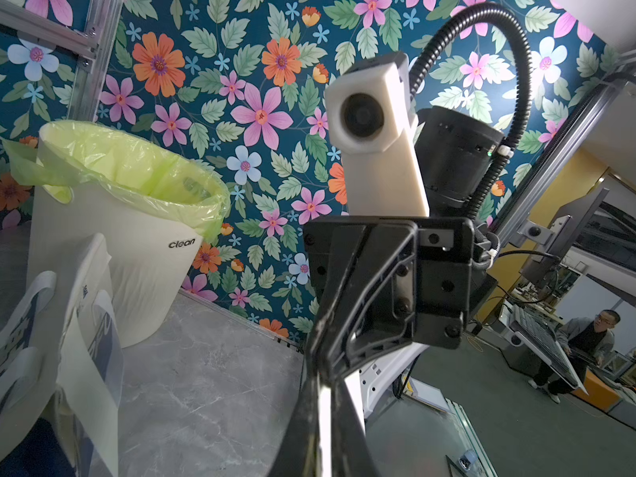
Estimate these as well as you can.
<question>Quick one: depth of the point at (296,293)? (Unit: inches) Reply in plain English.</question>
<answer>Along the camera's viewing axis, the point at (296,293) is 30.8 inches out.</answer>
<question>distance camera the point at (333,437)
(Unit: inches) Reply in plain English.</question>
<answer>From the viewpoint of this photo, the point at (333,437) is 2.6 inches away.</answer>
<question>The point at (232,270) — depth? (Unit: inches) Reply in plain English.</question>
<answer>Along the camera's viewing axis, the point at (232,270) is 30.3 inches out.</answer>
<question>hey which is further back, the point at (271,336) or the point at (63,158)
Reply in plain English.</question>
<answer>Looking at the point at (271,336) and the point at (63,158), the one further back is the point at (271,336).</answer>
